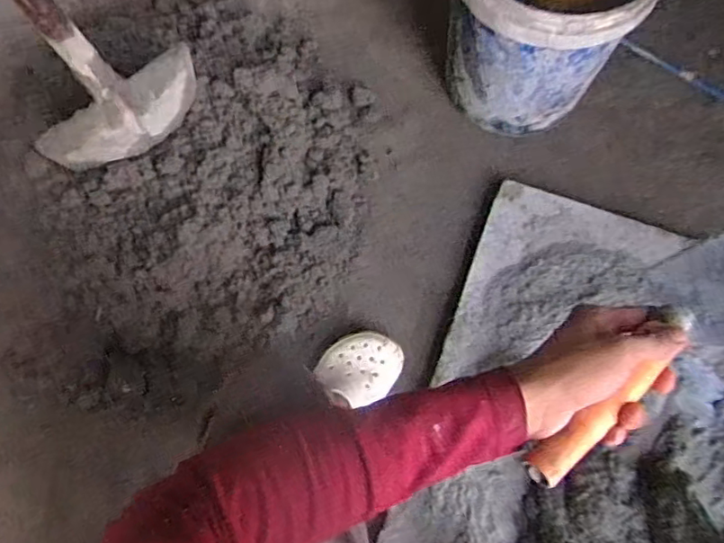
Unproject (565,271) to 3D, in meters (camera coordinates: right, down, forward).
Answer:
(0.314, -0.001, 0.907)

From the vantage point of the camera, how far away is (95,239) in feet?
2.735

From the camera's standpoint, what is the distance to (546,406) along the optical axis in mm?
370

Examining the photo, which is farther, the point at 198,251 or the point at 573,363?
the point at 198,251

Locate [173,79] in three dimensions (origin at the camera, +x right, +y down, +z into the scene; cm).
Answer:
(-25.1, -25.5, 78.0)

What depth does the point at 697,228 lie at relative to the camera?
3.245ft

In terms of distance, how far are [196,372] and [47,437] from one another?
0.766 feet

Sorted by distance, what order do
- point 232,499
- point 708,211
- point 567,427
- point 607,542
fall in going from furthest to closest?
point 708,211, point 607,542, point 567,427, point 232,499

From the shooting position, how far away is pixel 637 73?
1060 mm

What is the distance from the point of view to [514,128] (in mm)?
1018

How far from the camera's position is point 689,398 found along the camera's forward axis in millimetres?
844

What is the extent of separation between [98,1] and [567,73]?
0.942 meters

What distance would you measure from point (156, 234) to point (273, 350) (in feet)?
0.803

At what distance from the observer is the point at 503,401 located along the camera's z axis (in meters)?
0.370

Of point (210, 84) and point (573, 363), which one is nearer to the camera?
point (573, 363)

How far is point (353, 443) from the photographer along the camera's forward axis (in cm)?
37.1

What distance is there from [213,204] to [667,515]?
2.456ft

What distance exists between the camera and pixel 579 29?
2.518 ft

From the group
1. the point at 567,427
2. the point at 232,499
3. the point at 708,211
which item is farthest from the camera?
the point at 708,211

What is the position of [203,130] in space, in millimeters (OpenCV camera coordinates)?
(-247, -219, 914)

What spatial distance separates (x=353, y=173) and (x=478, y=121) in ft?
0.813

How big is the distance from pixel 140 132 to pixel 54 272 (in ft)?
0.787

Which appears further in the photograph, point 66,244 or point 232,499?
point 66,244
